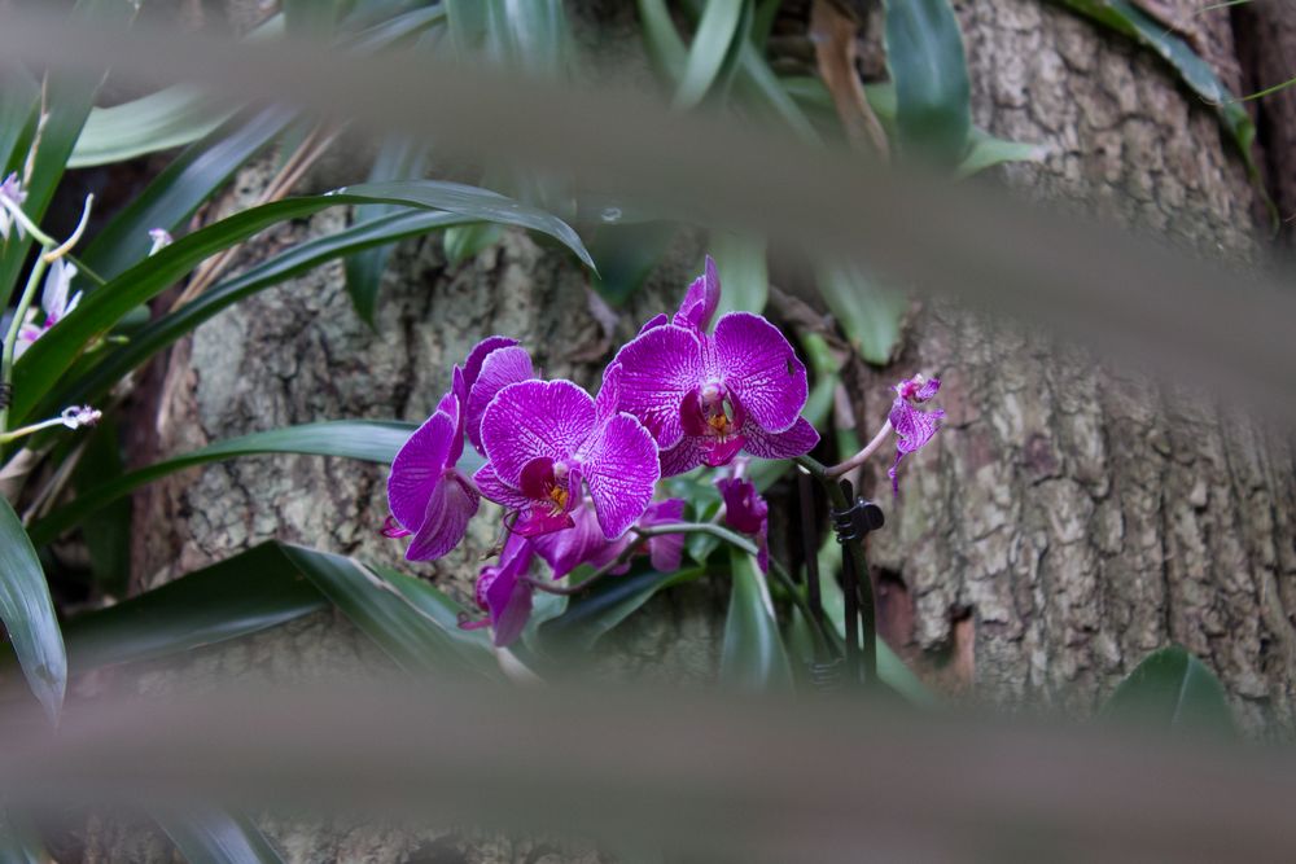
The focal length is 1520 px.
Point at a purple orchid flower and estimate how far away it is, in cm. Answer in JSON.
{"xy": [441, 450], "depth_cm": 62.3}
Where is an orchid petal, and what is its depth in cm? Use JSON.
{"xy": [660, 378], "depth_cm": 61.2}
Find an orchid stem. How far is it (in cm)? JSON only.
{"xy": [862, 579], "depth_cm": 66.9}
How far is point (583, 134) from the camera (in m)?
0.312
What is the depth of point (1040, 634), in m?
0.835
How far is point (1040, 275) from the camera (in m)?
0.312
